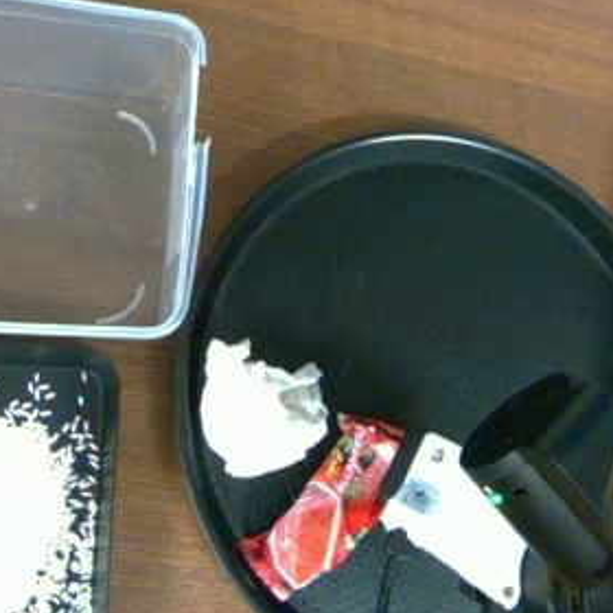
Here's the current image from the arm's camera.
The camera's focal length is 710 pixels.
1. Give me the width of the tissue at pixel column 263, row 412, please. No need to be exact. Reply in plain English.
Looks like 8 cm.
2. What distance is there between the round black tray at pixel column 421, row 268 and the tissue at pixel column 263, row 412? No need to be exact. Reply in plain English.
Straight line: 15 cm.
